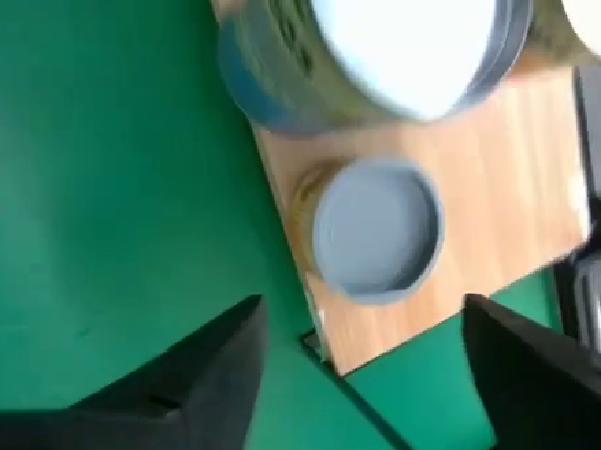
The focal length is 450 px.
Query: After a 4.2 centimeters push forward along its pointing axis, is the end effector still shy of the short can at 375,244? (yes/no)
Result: yes
